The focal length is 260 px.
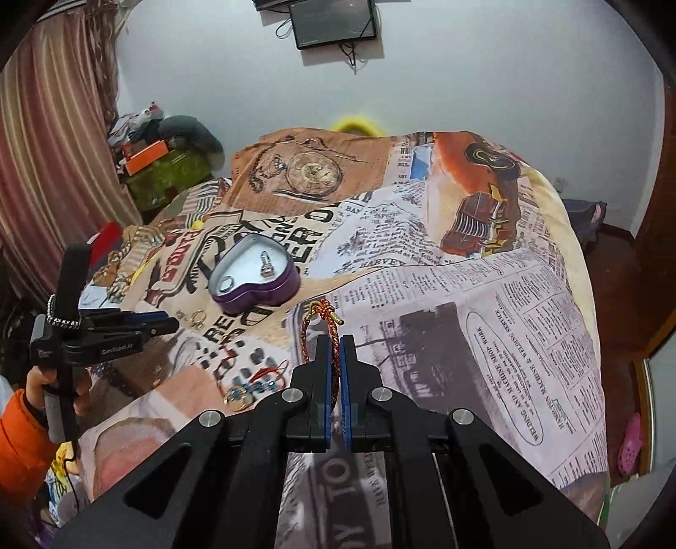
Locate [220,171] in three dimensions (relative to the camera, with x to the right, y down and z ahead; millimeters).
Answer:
(-781, -772, 1646)

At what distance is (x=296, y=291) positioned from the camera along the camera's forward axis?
0.930 feet

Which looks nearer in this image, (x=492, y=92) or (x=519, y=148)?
(x=492, y=92)

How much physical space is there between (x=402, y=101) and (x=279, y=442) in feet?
4.60

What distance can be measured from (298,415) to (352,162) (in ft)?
2.06

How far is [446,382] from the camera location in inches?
6.60

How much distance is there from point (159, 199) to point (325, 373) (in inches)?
68.33

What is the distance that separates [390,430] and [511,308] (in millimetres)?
216

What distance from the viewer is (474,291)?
22.0cm

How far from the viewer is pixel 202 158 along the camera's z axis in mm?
1499

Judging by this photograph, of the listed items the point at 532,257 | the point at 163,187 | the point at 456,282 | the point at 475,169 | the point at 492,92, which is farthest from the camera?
the point at 163,187

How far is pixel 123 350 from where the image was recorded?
170 mm

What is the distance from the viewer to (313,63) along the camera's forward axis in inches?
39.11

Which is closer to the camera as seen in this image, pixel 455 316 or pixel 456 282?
pixel 455 316

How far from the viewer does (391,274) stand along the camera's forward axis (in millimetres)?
236

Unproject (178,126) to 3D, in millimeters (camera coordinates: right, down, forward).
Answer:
(-907, -914, 1175)

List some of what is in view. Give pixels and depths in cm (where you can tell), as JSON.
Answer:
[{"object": "blanket", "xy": [485, 295], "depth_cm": 21.7}, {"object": "monitor", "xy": [333, 21]}, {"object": "red-and-gold cord bracelet", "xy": [323, 315]}]

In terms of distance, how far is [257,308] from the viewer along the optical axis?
0.922 ft
